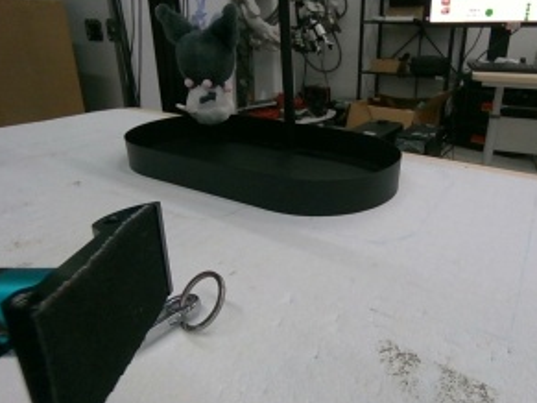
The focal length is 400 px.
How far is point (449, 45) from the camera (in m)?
2.978
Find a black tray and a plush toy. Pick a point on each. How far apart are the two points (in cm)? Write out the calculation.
Black tray: pixel (299, 169), depth ≈ 40.8 cm
Plush toy: pixel (205, 47), depth ≈ 42.5 cm
Gap across the image ≈ 16.5 cm
Depth gap = 42.5 - 40.8 = 1.7 cm
Distance = sqrt(gap across the image^2 + depth gap^2) = sqrt(16.5^2 + 1.7^2) = 16.6 cm
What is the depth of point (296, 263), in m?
0.248
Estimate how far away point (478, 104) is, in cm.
265.2
